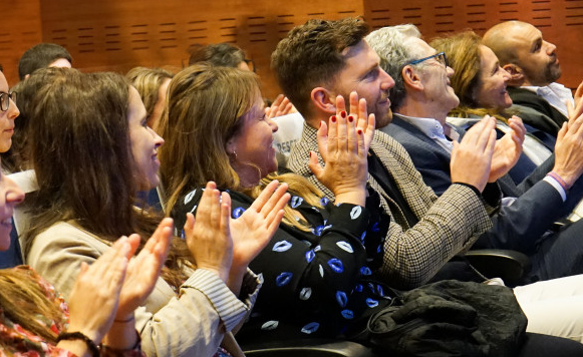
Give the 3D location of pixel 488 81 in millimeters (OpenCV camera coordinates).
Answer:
(796, -392, 3824)

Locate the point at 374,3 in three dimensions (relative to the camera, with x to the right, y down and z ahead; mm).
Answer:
(470, -987, 5332)

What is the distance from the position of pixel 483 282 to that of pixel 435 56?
35.6 inches

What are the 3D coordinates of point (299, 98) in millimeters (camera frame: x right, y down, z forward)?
(23, -229, 2720)

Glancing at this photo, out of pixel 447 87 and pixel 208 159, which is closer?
pixel 208 159

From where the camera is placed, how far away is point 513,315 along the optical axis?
216 cm

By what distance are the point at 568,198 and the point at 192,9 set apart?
2.93 m

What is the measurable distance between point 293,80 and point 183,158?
2.07 ft

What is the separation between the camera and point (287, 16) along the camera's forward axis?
5379mm

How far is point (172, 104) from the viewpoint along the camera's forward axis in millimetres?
2256

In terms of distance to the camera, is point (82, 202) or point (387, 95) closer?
point (82, 202)

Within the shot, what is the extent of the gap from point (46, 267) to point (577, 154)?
1.91 meters

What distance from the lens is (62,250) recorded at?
1.73 metres

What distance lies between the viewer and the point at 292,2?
5362 mm

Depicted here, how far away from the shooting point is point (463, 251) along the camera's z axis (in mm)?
2725

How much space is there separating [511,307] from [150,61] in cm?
374

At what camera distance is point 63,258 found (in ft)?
5.64

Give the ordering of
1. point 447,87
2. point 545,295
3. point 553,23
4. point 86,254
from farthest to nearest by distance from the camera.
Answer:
point 553,23
point 447,87
point 545,295
point 86,254

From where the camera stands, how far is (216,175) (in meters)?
2.18

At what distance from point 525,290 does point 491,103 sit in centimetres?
136

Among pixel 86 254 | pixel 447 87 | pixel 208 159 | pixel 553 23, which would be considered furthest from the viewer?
pixel 553 23

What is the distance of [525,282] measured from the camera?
9.27ft

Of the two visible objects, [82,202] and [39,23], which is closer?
[82,202]
